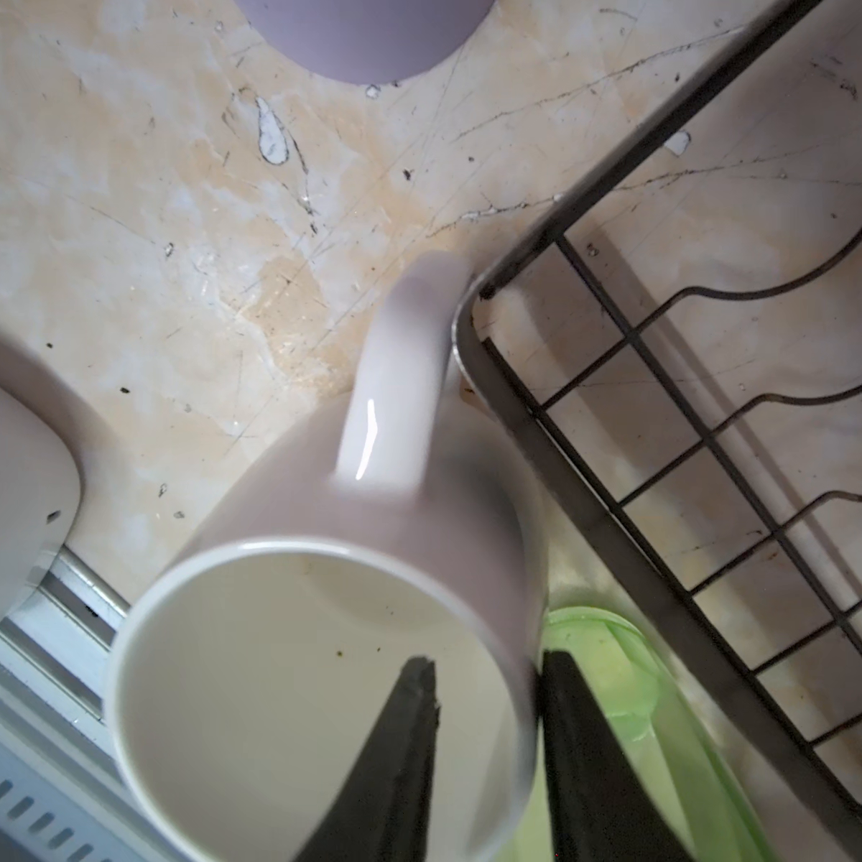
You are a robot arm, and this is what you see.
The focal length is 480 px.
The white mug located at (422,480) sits 46 millimeters from the gripper's fingertips.
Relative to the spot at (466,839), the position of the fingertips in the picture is higher.
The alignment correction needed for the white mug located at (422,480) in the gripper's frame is 11 millimeters left and 44 millimeters up.
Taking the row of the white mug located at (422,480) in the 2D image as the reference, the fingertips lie below it.
